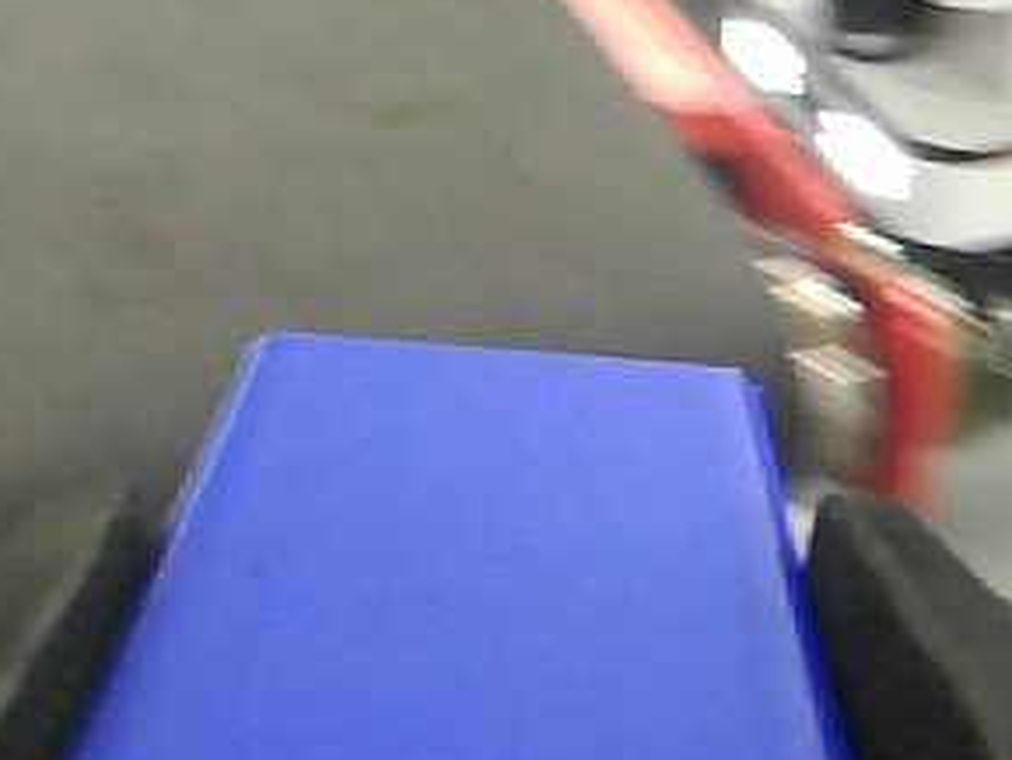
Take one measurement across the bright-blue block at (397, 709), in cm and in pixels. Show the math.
Physical span: about 4.0 cm
Opposite edges: (92, 709), (824, 709)
Span in pixels = 824 - 92 = 732 px
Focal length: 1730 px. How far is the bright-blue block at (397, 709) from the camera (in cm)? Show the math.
Depth = focal length * physical span / span in pixels = 1730 * 4.0 / 732 = 9.5 cm
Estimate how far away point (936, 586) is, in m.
0.105
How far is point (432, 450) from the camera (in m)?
0.123
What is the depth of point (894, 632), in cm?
9.8
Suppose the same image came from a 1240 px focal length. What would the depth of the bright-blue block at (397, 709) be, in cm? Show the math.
Depth = focal length * physical span / span in pixels = 1240 * 4.0 / 732 = 6.8 cm
